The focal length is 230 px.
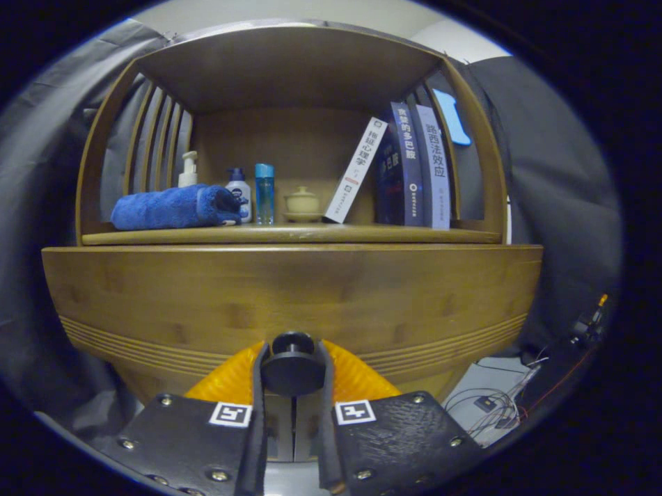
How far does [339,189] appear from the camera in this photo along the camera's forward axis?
377mm

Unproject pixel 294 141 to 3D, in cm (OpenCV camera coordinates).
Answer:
(-8.1, -30.9, 51.1)

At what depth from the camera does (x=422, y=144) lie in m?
0.323

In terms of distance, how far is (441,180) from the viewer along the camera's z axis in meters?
0.318

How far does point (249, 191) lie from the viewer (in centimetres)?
45.4

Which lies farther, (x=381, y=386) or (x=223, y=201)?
(x=223, y=201)

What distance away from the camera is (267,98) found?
1.413 ft

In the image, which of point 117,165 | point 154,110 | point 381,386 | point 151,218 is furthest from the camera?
point 117,165

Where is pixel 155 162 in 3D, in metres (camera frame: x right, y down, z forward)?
(-0.326, -0.200, 0.313)

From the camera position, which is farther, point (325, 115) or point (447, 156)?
point (325, 115)

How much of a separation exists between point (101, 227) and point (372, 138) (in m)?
0.464

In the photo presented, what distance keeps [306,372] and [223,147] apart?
58.8 centimetres

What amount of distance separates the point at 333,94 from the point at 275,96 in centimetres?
14.1

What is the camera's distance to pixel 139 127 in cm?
22.4

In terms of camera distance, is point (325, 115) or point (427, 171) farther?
point (325, 115)

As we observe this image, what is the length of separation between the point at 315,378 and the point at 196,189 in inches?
10.28

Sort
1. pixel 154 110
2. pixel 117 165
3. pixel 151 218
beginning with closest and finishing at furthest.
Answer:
pixel 151 218
pixel 154 110
pixel 117 165

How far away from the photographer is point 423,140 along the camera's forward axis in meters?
0.314

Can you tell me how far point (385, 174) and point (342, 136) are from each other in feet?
0.678

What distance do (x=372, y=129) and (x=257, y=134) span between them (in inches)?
11.84

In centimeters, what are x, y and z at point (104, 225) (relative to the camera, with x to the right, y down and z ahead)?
(-29.8, -4.2, 19.0)

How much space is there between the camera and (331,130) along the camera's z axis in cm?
52.3

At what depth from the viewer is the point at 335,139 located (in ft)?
1.730
